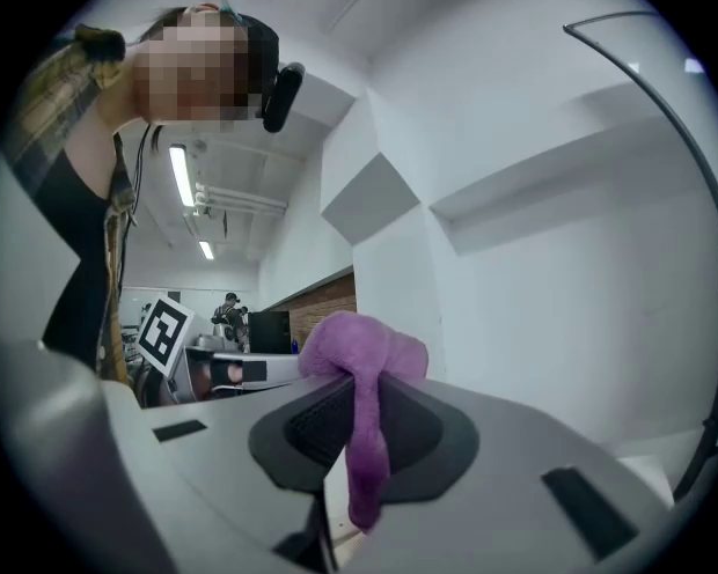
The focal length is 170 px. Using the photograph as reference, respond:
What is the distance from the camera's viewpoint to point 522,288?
0.397 metres

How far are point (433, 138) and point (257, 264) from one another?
5.625 meters

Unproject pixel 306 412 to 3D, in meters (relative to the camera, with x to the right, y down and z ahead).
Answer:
(-0.022, 0.052, 0.062)

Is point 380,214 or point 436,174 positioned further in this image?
point 380,214

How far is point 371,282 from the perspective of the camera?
27.09 inches

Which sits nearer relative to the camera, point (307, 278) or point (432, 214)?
point (432, 214)

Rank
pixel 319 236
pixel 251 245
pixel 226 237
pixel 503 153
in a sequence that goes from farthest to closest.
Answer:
1. pixel 251 245
2. pixel 226 237
3. pixel 319 236
4. pixel 503 153

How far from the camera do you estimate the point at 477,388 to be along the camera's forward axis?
0.488m

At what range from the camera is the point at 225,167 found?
170.5cm

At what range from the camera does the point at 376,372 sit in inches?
3.93

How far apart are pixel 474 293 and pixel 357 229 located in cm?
51.0

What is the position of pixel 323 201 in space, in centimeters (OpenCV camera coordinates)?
(-15.9, -37.9, 73.1)

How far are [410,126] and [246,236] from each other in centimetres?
407.0

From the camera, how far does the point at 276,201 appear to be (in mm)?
2269

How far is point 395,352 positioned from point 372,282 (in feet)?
1.903

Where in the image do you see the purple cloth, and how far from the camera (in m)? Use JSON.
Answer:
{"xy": [363, 353], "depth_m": 0.102}

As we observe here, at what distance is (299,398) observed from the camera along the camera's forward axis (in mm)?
68

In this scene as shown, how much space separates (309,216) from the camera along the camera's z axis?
1484mm
